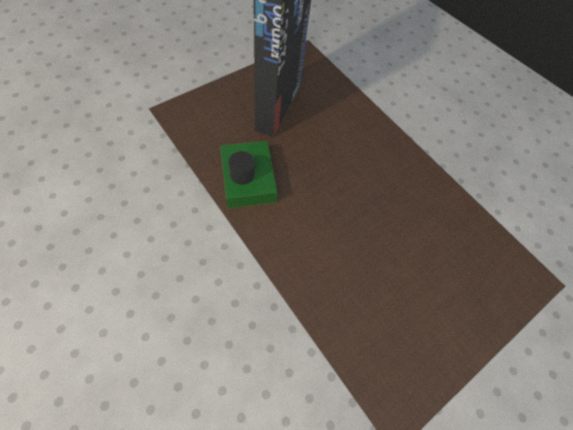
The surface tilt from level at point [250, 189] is 1 deg.
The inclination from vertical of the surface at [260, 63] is 0 deg.
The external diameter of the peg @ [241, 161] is 23 millimeters.
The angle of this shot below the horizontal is 62 deg.
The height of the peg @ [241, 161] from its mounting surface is 20 millimeters.
